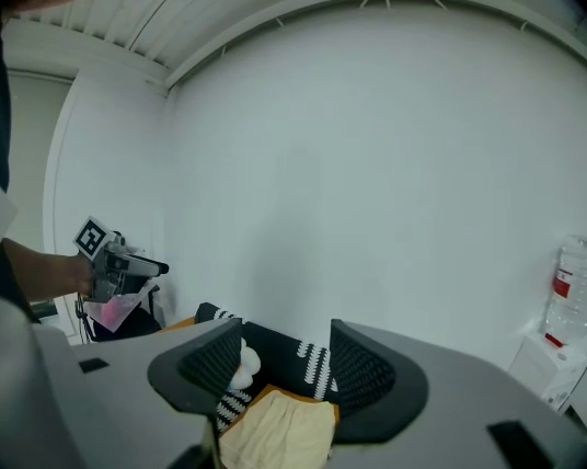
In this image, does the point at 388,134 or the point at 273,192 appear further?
the point at 273,192

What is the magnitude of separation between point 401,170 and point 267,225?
0.652m

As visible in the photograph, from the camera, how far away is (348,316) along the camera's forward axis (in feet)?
2.198

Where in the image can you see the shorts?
(279,439)

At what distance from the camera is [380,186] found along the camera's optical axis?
2.011 ft

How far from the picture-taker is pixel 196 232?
1.116 meters

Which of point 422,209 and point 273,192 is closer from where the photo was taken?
point 422,209

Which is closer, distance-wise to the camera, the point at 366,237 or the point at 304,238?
the point at 366,237

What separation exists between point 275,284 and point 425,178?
0.822 m

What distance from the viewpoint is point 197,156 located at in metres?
1.122

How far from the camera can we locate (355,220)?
660mm

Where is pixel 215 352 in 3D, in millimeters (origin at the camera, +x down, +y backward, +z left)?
(55, -64, 37)

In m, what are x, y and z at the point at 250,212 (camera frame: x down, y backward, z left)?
(-0.124, -0.893, 0.237)

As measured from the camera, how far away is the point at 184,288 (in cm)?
123.5

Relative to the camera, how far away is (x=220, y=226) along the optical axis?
0.998 metres

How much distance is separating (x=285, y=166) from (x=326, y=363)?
3.172 ft

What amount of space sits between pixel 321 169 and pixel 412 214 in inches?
16.58

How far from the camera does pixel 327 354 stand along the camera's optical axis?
2.200ft
